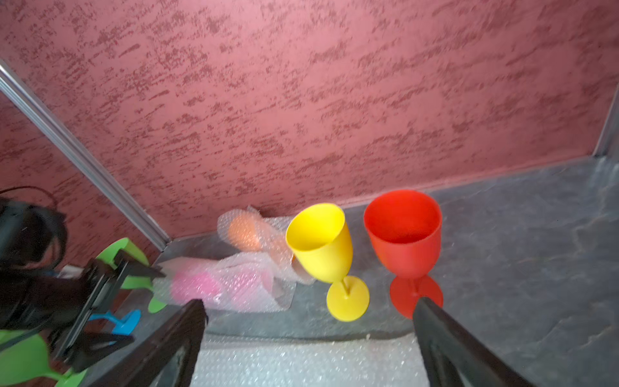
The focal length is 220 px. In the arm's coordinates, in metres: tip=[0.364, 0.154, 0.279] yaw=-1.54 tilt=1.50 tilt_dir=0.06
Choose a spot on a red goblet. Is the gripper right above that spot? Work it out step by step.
Red goblet: pixel (402, 231)
Spot straight below the gripper: below the image
Offset right in the image ≈ 0.079 m
Offset up in the image ≈ 0.178 m
Image right, in the arm's axes = (cos(yaw), sin(yaw)) = (cos(-1.54), sin(-1.54)) = (0.031, -1.000)
Image up, in the arm's axes = (-sin(yaw), cos(yaw)) = (1.000, 0.031)
Move = offset right * image right + offset up * image up = 0.079 * (0.031, -1.000) + 0.178 * (1.000, 0.031) = (0.180, -0.073) m
Goal = tip + move = (0.364, 0.154) + (0.180, -0.073) = (0.544, 0.081) m
Distance to move = sqrt(0.180^2 + (-0.073)^2) = 0.194 m
Lined up (within 0.02 m)? 0.194 >= 0.02, so no
